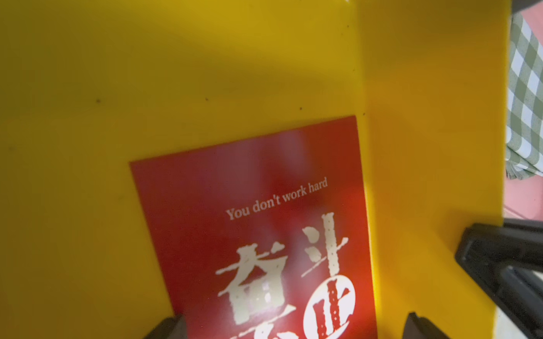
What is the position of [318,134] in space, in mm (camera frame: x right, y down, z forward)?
(21, -13, 109)

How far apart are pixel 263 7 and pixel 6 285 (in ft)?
0.364

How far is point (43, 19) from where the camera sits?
7.2 cm

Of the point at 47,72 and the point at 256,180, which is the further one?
the point at 256,180

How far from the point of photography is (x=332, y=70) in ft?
0.359

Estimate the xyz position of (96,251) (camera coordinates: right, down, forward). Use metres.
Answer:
(-0.053, 0.023, 0.081)

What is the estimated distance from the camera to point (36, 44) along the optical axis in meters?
0.072

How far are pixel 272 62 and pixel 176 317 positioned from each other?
0.093 m

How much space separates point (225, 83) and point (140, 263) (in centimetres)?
6.3

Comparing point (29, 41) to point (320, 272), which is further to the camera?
point (320, 272)

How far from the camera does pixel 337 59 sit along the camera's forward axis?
0.110 m

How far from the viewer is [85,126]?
78 mm

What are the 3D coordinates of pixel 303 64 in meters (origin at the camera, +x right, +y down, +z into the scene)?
(0.013, -0.039, 0.104)

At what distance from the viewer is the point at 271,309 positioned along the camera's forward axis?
0.349ft

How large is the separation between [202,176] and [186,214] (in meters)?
0.013

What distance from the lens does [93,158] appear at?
0.079 metres

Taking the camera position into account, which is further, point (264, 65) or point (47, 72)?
point (264, 65)

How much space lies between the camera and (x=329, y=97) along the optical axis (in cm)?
11.0

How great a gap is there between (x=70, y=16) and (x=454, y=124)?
0.122 meters

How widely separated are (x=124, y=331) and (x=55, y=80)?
0.242ft

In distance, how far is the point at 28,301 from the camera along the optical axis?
0.076 m
